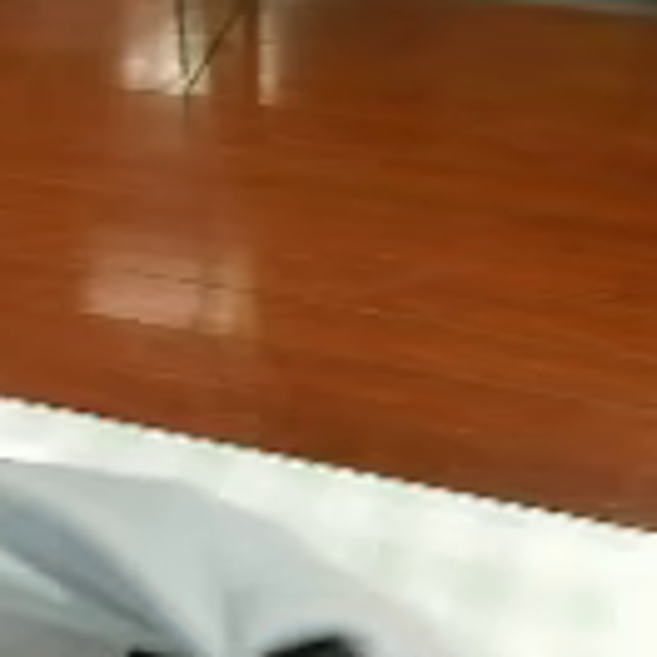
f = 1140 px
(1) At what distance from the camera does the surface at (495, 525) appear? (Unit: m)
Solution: 0.848 meters.
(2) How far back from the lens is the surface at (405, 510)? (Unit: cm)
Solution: 85.6 centimeters.
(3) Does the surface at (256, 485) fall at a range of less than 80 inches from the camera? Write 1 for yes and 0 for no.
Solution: 1
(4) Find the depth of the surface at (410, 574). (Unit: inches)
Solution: 32.1 inches.
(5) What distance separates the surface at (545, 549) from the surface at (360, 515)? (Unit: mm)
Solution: 135 millimeters.
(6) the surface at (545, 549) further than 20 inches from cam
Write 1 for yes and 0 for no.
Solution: 1
